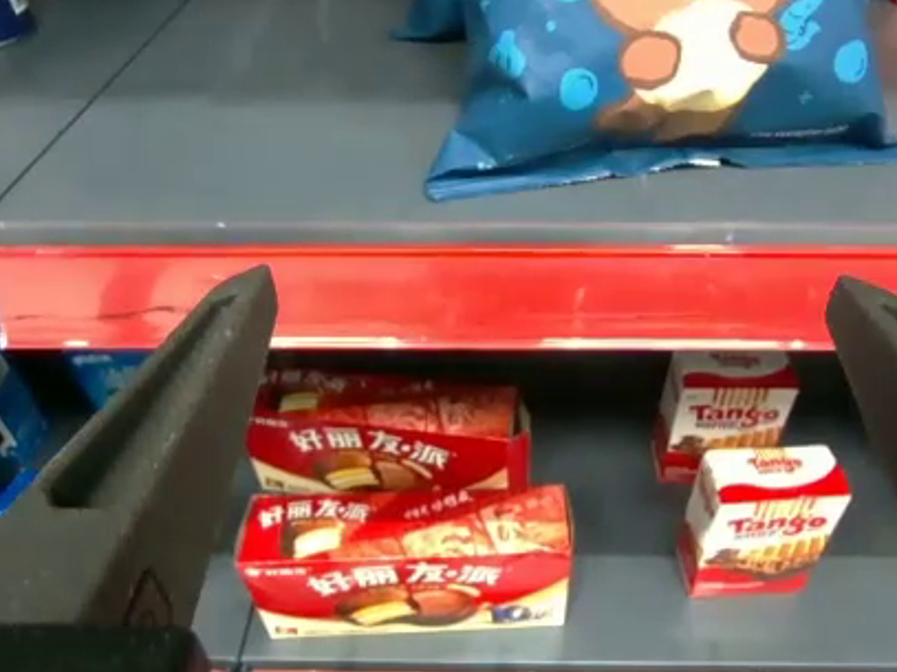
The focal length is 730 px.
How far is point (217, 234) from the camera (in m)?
0.285
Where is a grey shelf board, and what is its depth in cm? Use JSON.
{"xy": [256, 139], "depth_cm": 33.8}
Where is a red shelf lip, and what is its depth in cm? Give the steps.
Pixel: (84, 296)
Endpoints: (600, 246), (600, 348)
Size in pixels = 348 - 246 = 102 px
True size ≈ 4.0 cm
Depth = focal length · true size / size in pixels = 730 · 4.0 / 102 = 28.6 cm
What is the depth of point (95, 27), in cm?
44.3
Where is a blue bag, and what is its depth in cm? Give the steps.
Pixel: (668, 31)
Endpoints: (470, 58), (865, 25)
Size in pixels = √((865 - 470)² + (58 - 25)²) = 396 px
True size ≈ 15.8 cm
Depth = focal length · true size / size in pixels = 730 · 15.8 / 396 = 29.1 cm
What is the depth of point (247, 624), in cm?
56.9
